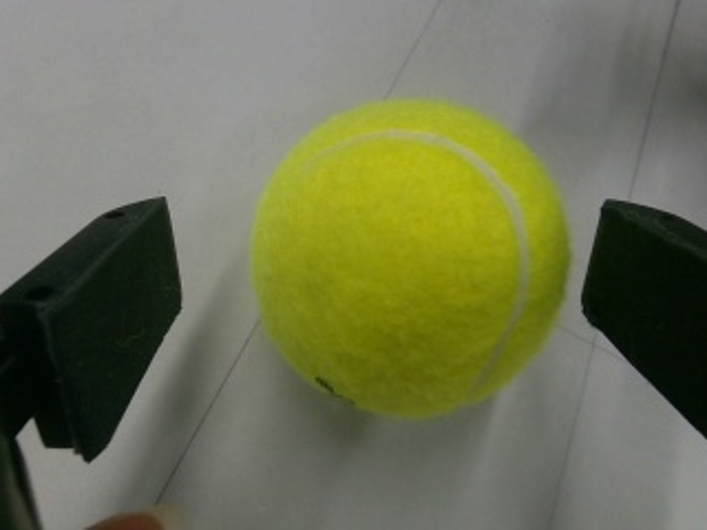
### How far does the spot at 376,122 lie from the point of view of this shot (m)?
0.085

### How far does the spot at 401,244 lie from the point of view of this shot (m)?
0.075

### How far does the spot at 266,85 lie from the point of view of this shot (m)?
0.156

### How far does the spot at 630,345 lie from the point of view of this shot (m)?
0.080

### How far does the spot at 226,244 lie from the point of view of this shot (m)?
0.134

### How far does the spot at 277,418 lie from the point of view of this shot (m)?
0.120

